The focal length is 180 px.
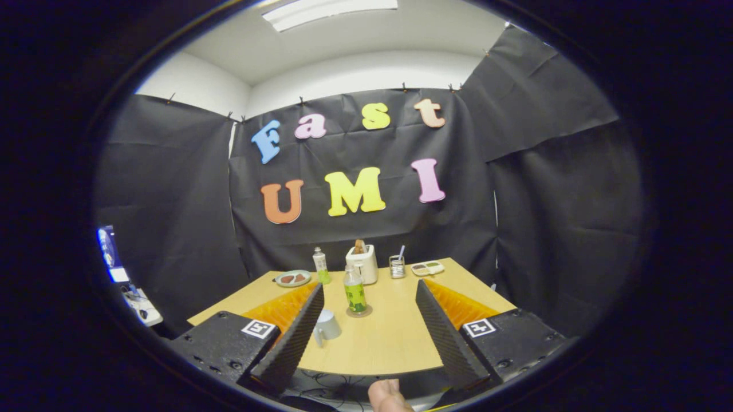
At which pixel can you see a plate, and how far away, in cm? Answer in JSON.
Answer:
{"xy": [292, 278], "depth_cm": 84.7}

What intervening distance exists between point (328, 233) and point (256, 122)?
3.990 ft

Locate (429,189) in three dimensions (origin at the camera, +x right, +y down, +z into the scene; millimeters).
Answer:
(348, -142, 1064)

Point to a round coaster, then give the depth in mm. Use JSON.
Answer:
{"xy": [361, 314], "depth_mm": 528}

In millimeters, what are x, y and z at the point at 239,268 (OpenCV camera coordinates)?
(-974, 496, 1025)

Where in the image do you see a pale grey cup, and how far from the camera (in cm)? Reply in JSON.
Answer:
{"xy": [328, 327], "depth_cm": 39.0}

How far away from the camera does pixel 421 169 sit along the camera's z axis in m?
1.073

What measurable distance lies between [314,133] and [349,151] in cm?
30.3

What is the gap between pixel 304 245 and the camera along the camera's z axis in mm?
1078

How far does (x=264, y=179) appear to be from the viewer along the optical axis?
3.645 feet

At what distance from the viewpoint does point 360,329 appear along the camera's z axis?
17.13 inches

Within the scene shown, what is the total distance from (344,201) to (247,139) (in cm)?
103.5

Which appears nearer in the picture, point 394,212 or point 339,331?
point 339,331

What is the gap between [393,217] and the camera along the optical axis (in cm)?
107.0

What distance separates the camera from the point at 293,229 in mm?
1085

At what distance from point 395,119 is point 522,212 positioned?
3.422 ft

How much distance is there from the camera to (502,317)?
0.061m

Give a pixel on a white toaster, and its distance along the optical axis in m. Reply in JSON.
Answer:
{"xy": [365, 260], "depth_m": 0.780}

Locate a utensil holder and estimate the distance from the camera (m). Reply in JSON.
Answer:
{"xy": [397, 266], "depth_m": 0.829}

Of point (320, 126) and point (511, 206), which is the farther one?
point (320, 126)

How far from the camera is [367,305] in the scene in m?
0.586

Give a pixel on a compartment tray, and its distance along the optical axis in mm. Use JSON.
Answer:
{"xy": [428, 268], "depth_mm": 829}

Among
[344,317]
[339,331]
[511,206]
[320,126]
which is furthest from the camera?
[320,126]
